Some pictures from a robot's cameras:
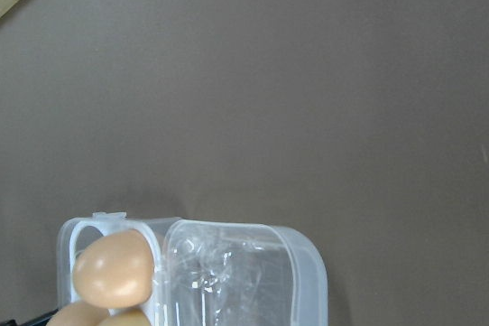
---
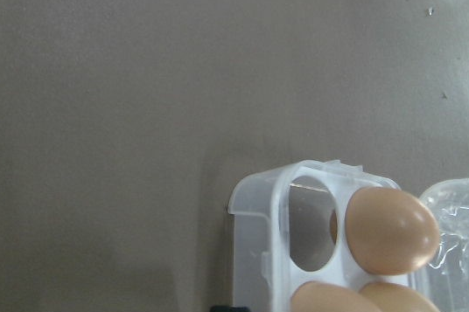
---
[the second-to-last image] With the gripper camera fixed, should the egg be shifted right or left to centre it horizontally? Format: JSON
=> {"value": "right"}
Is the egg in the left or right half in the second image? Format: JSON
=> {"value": "right"}
